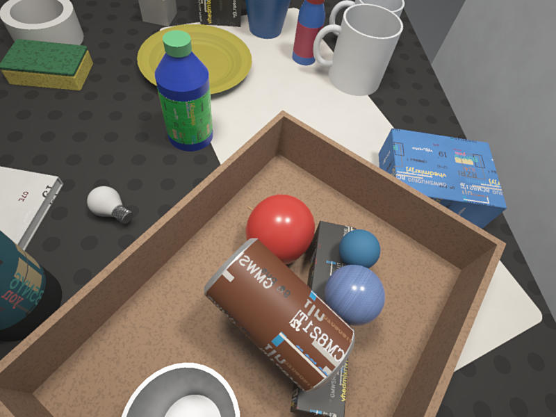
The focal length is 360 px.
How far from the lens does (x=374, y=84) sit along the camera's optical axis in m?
0.592

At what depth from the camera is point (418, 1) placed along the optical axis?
2195 millimetres

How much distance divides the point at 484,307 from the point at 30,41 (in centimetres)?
73.3

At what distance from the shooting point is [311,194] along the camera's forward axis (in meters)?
0.481

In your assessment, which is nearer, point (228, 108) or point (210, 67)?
point (228, 108)

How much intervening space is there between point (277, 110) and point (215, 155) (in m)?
0.132

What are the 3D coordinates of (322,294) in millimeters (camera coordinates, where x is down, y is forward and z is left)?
(88, 368, -46)

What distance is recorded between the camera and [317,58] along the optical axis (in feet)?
1.923

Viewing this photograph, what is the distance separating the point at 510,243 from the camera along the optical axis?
477 mm

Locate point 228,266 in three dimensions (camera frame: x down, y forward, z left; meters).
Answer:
(0.046, 0.281, 0.039)

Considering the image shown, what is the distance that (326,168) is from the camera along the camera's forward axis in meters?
0.470

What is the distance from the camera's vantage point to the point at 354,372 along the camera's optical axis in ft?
1.209

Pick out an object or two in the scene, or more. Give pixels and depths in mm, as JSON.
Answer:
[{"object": "ball", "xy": [355, 295], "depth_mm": 315}, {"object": "bulb", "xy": [108, 204], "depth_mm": 412}, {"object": "sponge", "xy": [46, 64], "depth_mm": 519}]

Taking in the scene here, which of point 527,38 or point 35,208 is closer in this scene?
point 35,208

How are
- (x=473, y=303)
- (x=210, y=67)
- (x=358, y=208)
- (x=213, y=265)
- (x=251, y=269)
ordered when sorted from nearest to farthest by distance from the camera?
(x=251, y=269) → (x=473, y=303) → (x=213, y=265) → (x=358, y=208) → (x=210, y=67)

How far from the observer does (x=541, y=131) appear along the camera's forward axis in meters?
0.653

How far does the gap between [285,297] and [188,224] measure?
16.9 cm

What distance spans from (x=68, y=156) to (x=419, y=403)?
498 millimetres
